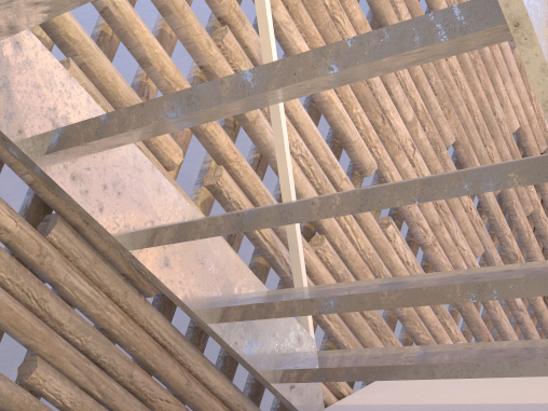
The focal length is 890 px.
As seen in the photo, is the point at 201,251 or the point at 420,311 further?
the point at 420,311

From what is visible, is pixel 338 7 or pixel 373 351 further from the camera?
pixel 338 7

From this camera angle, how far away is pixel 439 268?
1.84 meters

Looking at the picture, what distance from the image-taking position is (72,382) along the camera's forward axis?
1042 millimetres

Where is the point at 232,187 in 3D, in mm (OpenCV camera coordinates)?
(-57, -21, 1310)

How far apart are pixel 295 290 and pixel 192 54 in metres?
0.33

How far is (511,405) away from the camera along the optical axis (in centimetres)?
127

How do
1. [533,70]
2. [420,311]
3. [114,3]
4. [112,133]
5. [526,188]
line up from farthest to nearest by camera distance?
[526,188] → [420,311] → [114,3] → [112,133] → [533,70]

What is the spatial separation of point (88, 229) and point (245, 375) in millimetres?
2705

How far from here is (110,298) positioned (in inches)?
43.6

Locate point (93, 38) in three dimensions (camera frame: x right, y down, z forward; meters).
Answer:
(-0.22, -0.19, 1.25)

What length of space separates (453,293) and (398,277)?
15 cm

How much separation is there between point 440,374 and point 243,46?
0.54m

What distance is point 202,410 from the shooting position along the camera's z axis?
1205 millimetres

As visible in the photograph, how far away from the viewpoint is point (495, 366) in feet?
3.58

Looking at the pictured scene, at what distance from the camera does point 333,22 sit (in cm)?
159

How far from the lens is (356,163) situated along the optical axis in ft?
5.33

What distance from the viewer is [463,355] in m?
1.16

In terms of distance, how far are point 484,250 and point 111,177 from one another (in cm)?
114

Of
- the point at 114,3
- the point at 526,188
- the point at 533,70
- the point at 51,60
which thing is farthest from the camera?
the point at 526,188

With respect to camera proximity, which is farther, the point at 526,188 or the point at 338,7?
the point at 526,188

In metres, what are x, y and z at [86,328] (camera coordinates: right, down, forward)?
(-0.22, 0.13, 1.05)

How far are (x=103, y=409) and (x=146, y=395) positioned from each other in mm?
78
